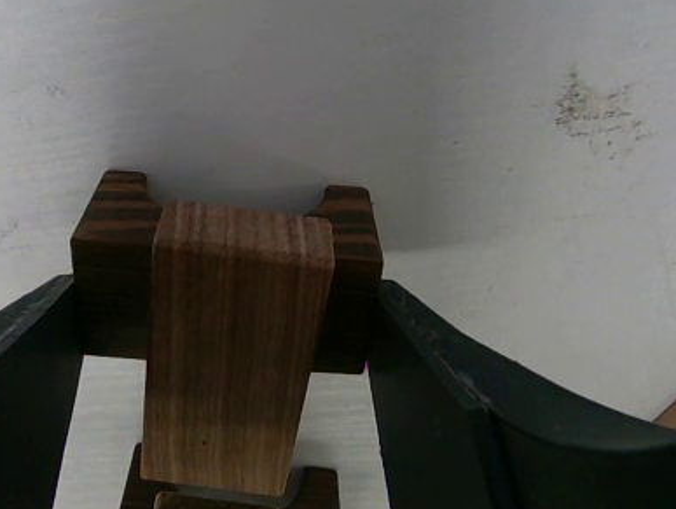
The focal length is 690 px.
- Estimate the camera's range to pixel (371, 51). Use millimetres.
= 138
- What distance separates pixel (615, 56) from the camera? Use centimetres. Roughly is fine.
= 14
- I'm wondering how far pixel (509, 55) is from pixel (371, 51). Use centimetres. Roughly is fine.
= 3
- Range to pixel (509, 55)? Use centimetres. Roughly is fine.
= 14
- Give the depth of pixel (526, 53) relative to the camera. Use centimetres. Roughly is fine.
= 14
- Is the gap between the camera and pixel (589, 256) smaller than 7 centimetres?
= Nope
